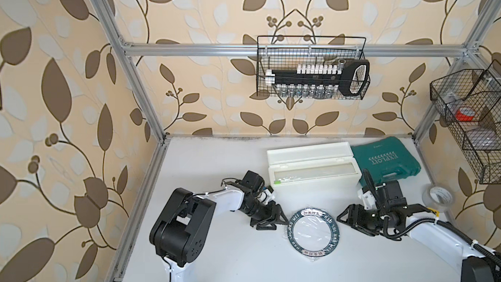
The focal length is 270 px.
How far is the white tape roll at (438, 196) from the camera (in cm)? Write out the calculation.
Opposite edges: (422, 190), (453, 203)
Real span ≈ 11.8 cm
Apparent span = √((453 − 422)² + (203 − 190)²) = 34 px
Depth = focal length × real span / apparent span = 270 × 11.8 / 34 = 93.7 cm
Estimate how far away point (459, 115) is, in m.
0.824
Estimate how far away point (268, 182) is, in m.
0.980
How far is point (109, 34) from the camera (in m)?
0.878
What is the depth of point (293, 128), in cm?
124.0
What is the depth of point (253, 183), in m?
0.817
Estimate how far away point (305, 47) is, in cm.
92.0
